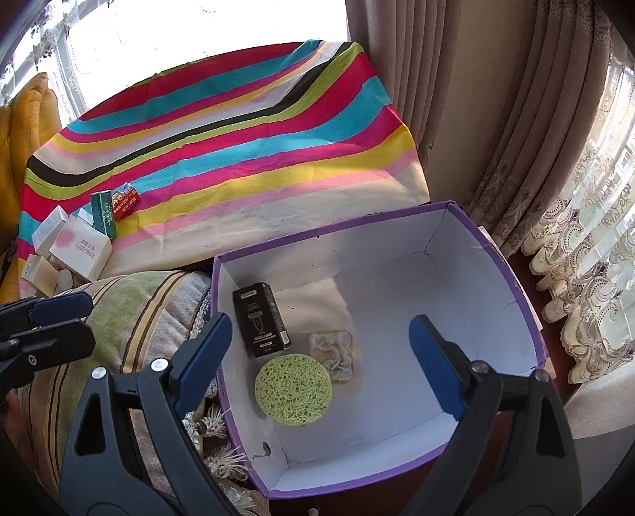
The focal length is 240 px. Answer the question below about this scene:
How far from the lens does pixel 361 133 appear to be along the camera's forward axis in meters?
0.363

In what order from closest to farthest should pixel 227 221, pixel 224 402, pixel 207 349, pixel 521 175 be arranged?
pixel 207 349
pixel 224 402
pixel 227 221
pixel 521 175

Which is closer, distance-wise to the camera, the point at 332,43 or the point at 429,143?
the point at 332,43

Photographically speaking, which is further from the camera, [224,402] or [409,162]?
[409,162]

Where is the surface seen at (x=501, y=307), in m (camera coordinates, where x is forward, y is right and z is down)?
(0.227, 0.214, 0.072)

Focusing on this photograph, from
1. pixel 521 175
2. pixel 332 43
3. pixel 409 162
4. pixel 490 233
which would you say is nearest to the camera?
pixel 409 162

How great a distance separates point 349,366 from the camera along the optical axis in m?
0.247

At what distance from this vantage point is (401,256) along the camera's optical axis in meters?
0.357

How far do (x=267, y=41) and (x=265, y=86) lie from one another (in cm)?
17.5

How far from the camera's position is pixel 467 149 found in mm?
715

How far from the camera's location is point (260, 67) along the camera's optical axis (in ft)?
1.742

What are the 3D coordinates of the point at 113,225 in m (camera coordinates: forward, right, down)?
(0.258, -0.300, -0.031)

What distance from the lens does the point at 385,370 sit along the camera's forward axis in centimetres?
26.6

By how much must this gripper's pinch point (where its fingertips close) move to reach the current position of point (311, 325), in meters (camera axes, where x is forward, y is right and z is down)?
(0.174, -0.014, 0.065)

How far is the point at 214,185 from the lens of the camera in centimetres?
31.4

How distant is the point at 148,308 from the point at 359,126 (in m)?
0.383

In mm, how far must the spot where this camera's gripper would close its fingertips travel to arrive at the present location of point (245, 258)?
148

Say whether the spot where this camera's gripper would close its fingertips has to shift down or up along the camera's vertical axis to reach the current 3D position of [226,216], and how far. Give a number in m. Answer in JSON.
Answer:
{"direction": "up", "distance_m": 0.073}

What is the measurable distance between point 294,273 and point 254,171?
15.4cm

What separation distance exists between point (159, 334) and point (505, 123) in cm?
102.4

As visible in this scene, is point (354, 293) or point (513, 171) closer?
point (354, 293)

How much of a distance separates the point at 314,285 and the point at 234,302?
122 mm

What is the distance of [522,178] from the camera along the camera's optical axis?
58.9 cm

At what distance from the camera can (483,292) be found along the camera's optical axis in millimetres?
256

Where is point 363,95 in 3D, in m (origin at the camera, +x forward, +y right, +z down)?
(0.349, 0.071, -0.254)

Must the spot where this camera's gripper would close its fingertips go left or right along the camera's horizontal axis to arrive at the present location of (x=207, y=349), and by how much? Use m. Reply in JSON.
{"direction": "left", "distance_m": 0.046}

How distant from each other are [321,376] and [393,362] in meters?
0.105
